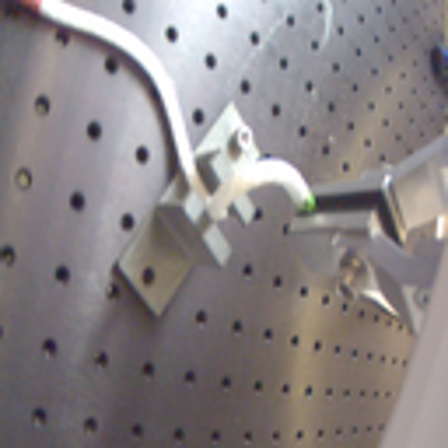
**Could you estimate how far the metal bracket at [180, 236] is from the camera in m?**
0.172 m

